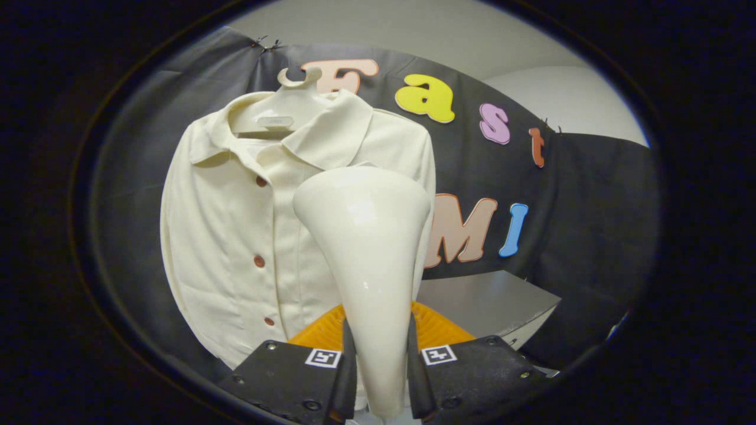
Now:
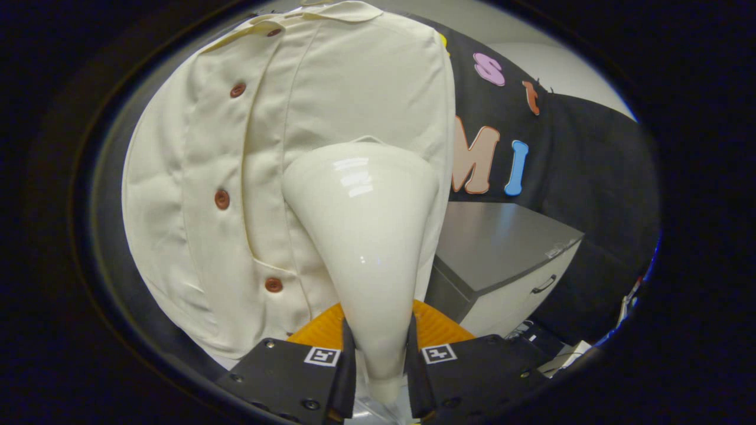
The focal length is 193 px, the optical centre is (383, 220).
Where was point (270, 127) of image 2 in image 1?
[288, 295]
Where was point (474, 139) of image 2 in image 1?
[470, 213]
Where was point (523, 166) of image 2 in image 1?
[521, 227]
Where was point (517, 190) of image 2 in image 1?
[513, 251]
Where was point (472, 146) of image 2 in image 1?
[467, 221]
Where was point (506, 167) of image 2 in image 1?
[502, 232]
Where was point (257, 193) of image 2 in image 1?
[288, 327]
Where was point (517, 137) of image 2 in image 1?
[517, 199]
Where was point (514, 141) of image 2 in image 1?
[512, 206]
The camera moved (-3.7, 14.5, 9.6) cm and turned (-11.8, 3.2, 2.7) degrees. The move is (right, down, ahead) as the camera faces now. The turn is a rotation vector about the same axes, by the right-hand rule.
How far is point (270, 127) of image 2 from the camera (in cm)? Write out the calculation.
Same point in image 1: (288, 295)
Lens distortion: too large to triangulate
Estimated depth: about 10.8 cm
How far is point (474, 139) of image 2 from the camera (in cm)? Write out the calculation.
Same point in image 1: (470, 213)
Lens distortion: too large to triangulate
Estimated depth: about 58.1 cm
